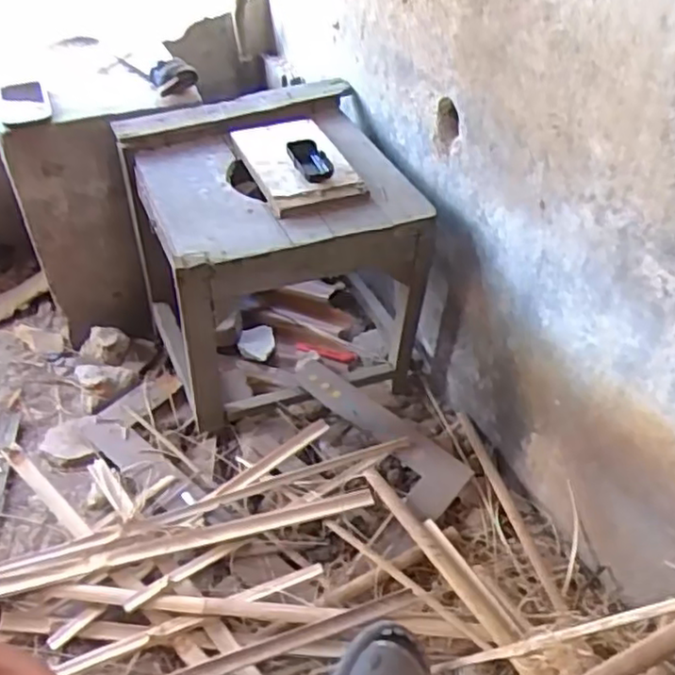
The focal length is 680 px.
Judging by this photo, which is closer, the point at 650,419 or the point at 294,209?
the point at 650,419

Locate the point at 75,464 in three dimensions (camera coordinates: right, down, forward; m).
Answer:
(-0.464, 0.225, 1.214)

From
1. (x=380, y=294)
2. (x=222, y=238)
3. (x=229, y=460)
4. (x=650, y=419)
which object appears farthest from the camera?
(x=380, y=294)

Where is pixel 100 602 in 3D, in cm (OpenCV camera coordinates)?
(-34.2, 38.3, 98.7)

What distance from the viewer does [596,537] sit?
3.481ft

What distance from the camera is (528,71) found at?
90.2cm

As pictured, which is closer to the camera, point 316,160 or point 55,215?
point 316,160

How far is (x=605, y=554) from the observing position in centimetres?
104.9

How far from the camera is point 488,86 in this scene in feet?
3.136

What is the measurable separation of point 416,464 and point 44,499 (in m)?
0.620

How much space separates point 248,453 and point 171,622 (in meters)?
0.332

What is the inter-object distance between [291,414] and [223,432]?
136mm

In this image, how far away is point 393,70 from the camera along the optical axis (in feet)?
3.875

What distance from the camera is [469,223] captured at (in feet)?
3.660

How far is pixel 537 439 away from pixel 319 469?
372 millimetres

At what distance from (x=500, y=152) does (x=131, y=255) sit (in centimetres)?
75.7

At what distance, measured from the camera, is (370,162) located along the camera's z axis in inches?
47.37

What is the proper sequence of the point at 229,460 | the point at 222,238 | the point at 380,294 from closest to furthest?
1. the point at 222,238
2. the point at 229,460
3. the point at 380,294

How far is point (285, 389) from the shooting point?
1325 millimetres

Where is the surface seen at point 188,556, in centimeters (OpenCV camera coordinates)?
(-23.0, 33.8, 105.4)

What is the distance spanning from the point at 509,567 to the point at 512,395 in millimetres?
279

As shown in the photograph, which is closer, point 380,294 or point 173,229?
point 173,229

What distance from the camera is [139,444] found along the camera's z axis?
122.7 centimetres
